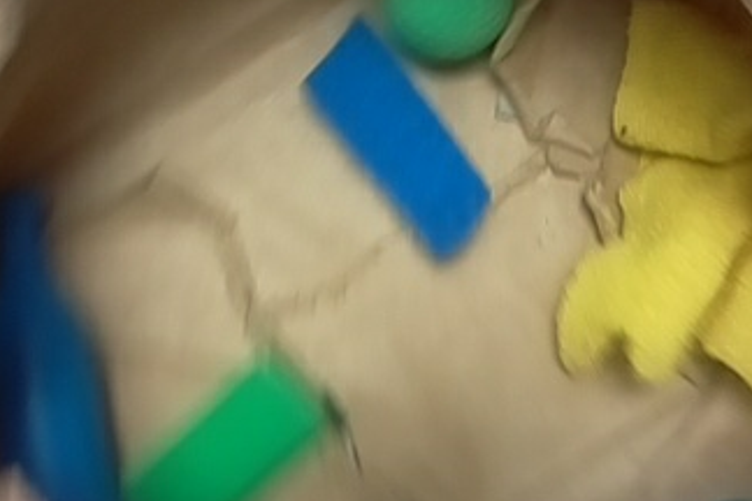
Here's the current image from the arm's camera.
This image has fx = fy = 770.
If a vertical line swept across the image from left to right, which would it hit last: the blue block at (395, 138) or the green block at (230, 455)?
=> The blue block.
To avoid crossing, the arm entering from the image's left edge should take which object, the blue block at (395, 138) or the green block at (230, 455)?
=> The green block.
If the photo were flipped upside down, which of the blue block at (395, 138) or the green block at (230, 455) would end up nearer the bottom edge?
=> The blue block.
